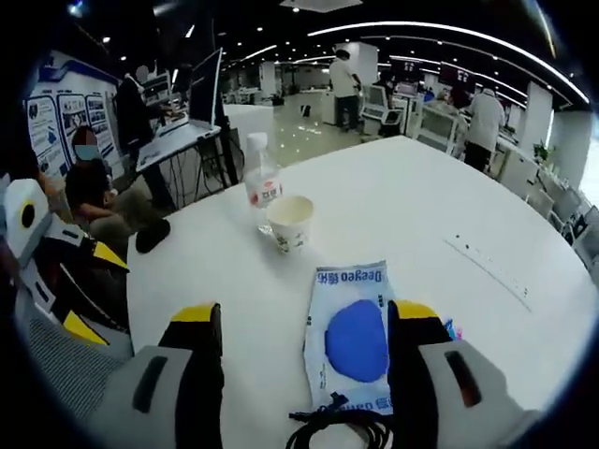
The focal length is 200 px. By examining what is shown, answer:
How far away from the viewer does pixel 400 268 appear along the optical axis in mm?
285

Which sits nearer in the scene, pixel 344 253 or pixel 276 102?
pixel 344 253

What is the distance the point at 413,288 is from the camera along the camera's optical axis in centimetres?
25.4

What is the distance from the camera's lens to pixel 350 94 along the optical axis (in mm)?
2745

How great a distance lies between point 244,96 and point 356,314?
5.94 metres

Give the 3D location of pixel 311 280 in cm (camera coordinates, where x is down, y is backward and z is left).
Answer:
(8.6, -28.1, -1.2)

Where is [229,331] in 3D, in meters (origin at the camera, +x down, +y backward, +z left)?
(0.145, -0.219, 0.096)

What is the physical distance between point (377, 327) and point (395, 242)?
17.1 centimetres

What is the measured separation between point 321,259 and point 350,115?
3523mm

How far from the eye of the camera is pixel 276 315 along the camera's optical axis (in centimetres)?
24.0

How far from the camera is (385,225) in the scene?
0.36 metres

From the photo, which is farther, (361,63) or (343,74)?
(361,63)

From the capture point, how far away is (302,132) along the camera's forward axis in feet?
11.48

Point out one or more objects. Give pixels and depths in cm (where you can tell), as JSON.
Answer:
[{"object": "small clear bottle", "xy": [262, 181]}, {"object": "coiled black cable", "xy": [339, 430]}, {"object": "paper cup", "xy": [290, 223], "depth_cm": 27.4}, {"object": "round white table", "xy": [421, 206], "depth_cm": 40.9}, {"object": "stand", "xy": [178, 142], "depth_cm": 45.9}, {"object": "blue disc", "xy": [352, 339], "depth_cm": 19.9}]

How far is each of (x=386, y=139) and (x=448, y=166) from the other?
0.31 m

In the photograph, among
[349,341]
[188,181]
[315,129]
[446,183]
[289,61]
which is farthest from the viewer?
[289,61]

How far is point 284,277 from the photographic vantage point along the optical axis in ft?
0.94

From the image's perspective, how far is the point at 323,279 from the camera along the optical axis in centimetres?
26.7
